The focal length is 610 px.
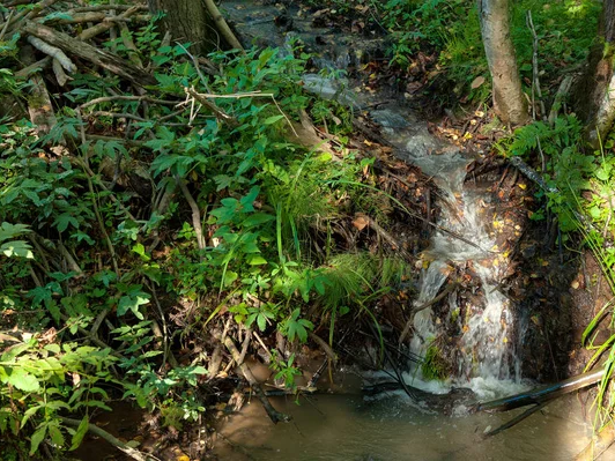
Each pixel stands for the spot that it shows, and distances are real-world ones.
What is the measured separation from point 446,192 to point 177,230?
2.43 m

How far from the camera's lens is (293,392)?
4233 mm

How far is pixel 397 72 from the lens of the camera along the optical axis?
7.14 meters

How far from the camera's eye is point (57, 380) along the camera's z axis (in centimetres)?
296

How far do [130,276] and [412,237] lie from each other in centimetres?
227

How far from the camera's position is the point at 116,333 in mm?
4044

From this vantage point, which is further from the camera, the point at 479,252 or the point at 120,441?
the point at 479,252

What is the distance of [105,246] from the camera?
428 cm

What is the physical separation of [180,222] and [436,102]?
3.37 metres

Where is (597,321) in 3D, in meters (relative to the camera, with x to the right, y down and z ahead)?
(2.17, 0.68, 4.58)

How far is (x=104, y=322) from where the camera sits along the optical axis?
4.08 metres

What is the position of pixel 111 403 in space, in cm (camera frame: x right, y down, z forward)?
(-129, 114, 397)

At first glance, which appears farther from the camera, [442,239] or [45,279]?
[442,239]

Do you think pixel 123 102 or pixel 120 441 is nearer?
pixel 120 441

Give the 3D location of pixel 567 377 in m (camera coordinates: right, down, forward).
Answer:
(1.92, 1.09, 4.53)

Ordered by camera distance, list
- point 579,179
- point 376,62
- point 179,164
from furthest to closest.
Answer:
point 376,62, point 579,179, point 179,164

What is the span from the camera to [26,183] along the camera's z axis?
3.81 meters

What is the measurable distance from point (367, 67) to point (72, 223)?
449 centimetres

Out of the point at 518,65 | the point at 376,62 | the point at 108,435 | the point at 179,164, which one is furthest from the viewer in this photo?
the point at 376,62

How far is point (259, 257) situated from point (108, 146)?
135 cm

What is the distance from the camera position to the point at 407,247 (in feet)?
16.2

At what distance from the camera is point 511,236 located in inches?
201

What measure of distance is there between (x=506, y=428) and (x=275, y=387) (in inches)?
63.2
